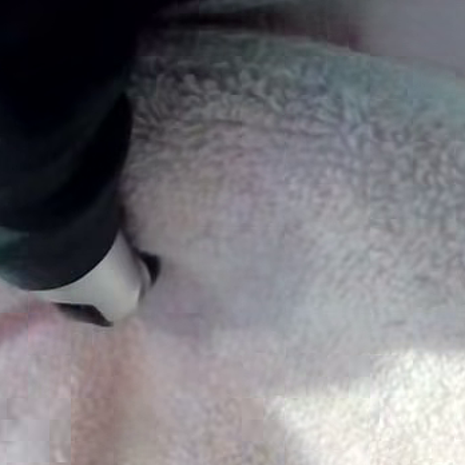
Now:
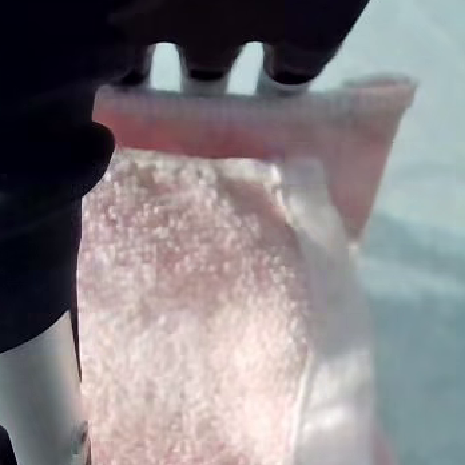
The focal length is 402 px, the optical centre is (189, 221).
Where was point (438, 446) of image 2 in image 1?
out of view
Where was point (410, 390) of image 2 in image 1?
out of view
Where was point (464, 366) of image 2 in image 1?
out of view
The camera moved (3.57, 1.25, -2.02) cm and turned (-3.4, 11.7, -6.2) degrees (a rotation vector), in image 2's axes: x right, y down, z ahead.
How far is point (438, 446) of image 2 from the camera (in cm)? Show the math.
In image 1: out of view, so can't triangulate
Depth by eye ≈ 21.5 cm
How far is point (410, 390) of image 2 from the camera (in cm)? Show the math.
In image 1: out of view, so can't triangulate
Depth by eye ≈ 21.4 cm
